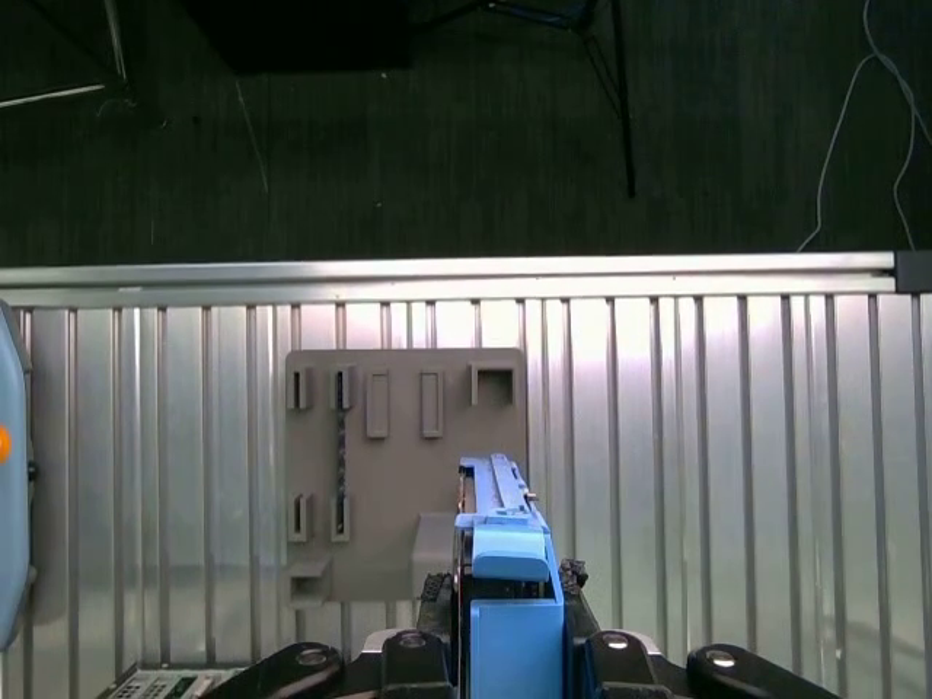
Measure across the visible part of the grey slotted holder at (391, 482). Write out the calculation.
Actual span ≈ 21.3 cm
Opposite edges: (404, 349), (406, 600)
Span in the image = √((406 - 404)² + (600 - 349)²) = 251 px
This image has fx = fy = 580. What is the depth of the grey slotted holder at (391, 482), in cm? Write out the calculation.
Depth = focal length × actual span / span in the image = 580 × 21.3 / 251 = 49.2 cm
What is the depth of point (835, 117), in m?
1.299
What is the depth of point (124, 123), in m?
1.296
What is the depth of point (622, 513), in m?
0.502
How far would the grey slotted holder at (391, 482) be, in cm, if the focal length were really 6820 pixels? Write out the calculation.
Depth = focal length × actual span / span in the image = 6820 × 21.3 / 251 = 578.7 cm
